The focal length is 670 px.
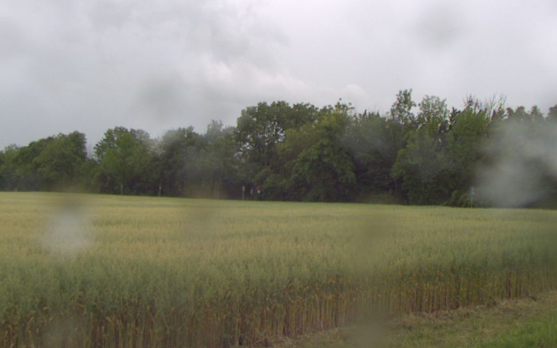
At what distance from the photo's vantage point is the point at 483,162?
74205 mm

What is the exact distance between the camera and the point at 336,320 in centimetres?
976

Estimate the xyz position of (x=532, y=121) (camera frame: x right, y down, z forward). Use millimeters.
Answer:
(26773, -5229, 73401)

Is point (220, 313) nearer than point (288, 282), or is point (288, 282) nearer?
point (220, 313)

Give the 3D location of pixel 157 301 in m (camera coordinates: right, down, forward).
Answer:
(-1.32, 1.33, 7.12)

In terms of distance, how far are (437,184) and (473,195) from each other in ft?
17.9

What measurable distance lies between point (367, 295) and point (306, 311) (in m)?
1.36

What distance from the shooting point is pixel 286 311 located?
338 inches

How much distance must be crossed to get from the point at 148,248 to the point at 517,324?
5285 millimetres

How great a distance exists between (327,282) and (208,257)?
1.74 m

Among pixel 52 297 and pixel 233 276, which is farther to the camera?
pixel 233 276

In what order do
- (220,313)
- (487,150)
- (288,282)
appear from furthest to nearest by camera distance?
(487,150), (288,282), (220,313)

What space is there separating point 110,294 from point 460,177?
2883 inches

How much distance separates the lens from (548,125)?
71185mm

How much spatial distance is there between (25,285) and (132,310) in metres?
1.23

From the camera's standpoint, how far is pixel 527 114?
7490 centimetres

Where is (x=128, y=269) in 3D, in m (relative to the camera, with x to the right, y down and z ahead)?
(-1.72, 1.05, 7.55)

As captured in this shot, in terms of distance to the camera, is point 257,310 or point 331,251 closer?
point 257,310

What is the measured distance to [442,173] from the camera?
79.4 m

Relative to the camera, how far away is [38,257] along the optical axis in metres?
7.50

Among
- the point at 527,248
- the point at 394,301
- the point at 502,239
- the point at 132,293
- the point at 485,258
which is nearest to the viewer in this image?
the point at 132,293

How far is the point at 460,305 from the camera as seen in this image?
11.4 meters

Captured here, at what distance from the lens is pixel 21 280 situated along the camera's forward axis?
6.59 m
